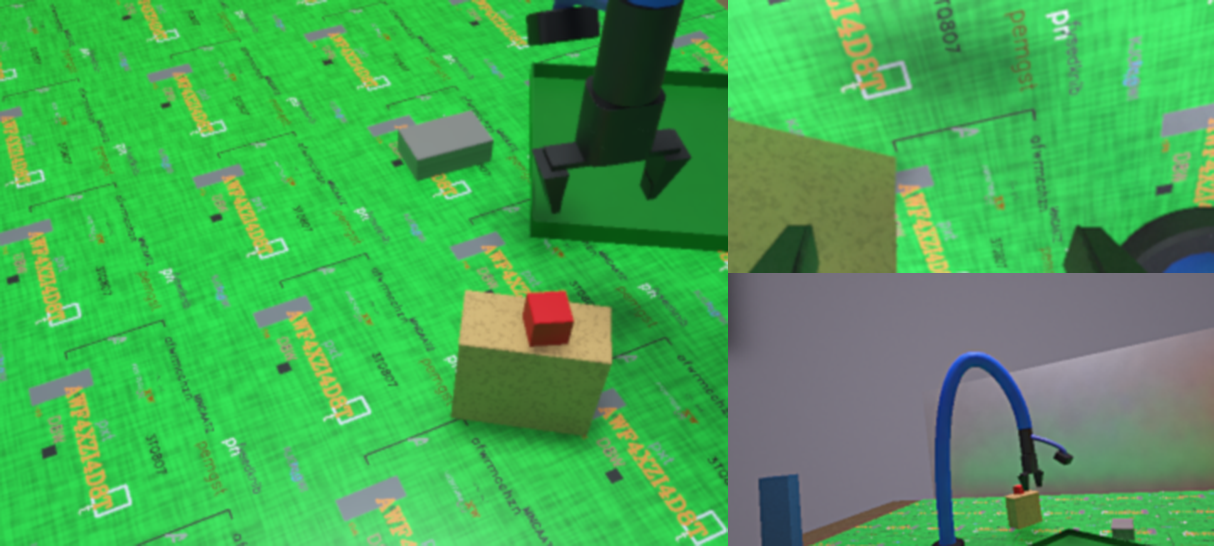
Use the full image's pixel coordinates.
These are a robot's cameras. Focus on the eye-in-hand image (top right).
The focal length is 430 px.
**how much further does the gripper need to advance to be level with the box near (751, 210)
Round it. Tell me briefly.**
About 0.06 meters, forward only.

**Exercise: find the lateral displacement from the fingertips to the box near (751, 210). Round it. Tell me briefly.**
0.08 meters left, approximately.

